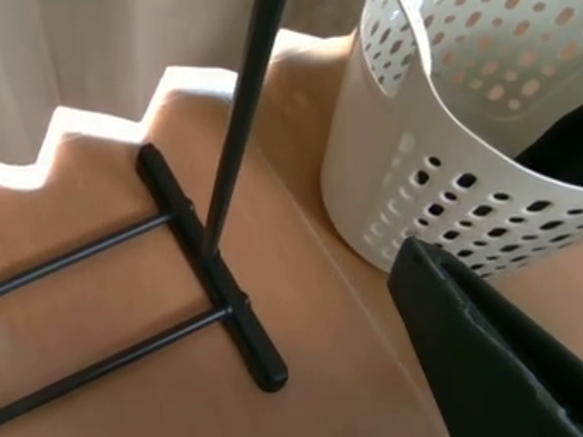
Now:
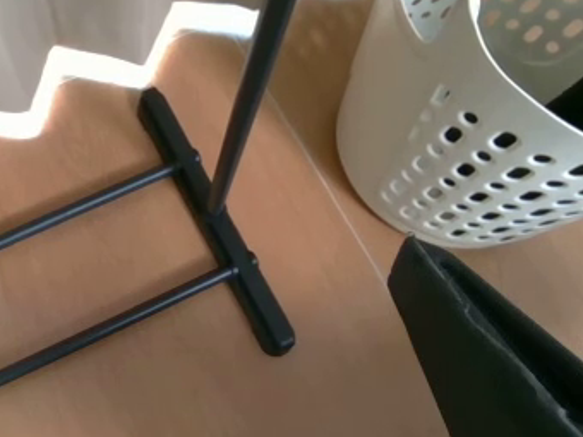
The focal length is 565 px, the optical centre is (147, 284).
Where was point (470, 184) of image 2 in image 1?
[442, 222]
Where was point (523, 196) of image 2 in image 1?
[491, 232]
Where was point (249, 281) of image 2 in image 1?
[243, 320]
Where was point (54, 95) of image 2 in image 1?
[57, 150]
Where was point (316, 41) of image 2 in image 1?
[299, 102]
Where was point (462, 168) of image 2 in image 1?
[432, 208]
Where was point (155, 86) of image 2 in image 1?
[151, 142]
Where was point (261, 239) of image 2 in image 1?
[253, 281]
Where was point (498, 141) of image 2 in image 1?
[460, 181]
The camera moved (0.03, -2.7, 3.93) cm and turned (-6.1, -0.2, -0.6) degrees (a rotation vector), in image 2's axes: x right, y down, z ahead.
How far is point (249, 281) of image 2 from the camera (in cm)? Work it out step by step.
In image 1: (243, 320)
Lens distortion: small
With the camera's turn undone = (243, 320) rotated by (6.1, 0.2, 0.6) degrees = (245, 261)
Disparity in y = 261 - 281 = -20 px
Pixels from centre = 261 - 284 = -23 px
Depth = (focal length · move down - pixels from centre · move ahead) / disparity = (565 · (-2.7) - (-23) · 3.93) / (-20) = (-1525.5 - (-90.39)) / (-20) = -1435.11 / (-20) = 71.8 cm
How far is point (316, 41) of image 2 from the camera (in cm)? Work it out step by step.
In image 1: (299, 102)
Lens distortion: small
With the camera's turn undone = (299, 102) rotated by (6.1, 0.2, 0.6) degrees = (310, 34)
Disparity in y = 34 - 41 = -7 px, too small to triangulate
Estimated depth ≈ 85.0 cm
